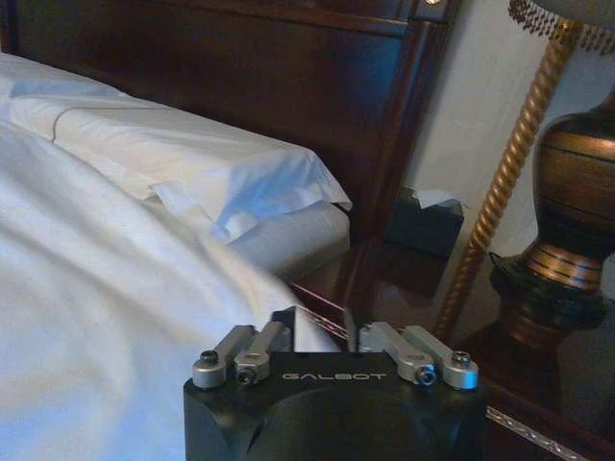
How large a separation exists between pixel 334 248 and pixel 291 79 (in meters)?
0.458

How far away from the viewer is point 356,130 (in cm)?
90.4

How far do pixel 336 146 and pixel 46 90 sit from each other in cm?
85.2

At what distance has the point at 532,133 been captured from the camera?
737 millimetres

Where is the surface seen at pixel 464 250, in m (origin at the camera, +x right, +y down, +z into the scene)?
(0.315, 0.032, 0.731)

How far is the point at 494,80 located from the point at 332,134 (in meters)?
0.373

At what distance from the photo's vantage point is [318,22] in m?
0.891

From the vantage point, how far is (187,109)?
46.29 inches

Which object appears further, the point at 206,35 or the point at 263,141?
the point at 206,35

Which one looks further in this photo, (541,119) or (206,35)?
(206,35)

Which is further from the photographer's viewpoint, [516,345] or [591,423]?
[516,345]

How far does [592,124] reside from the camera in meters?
0.488

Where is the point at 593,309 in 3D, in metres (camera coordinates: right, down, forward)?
(0.426, 0.111, 0.546)

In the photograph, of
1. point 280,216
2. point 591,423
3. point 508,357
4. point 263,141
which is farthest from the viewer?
point 263,141

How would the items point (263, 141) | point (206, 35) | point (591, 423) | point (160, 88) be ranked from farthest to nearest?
point (160, 88) → point (206, 35) → point (263, 141) → point (591, 423)

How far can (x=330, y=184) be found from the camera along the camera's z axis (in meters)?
0.899

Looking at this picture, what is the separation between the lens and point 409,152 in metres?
0.865

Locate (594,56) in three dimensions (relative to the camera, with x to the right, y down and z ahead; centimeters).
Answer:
(53.1, -32.5, 68.0)

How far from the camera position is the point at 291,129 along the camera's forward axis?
0.998 m

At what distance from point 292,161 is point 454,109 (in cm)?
38.5

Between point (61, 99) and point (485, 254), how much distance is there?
3.219ft

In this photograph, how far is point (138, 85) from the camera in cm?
126.5

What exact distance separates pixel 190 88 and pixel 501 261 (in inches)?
38.75
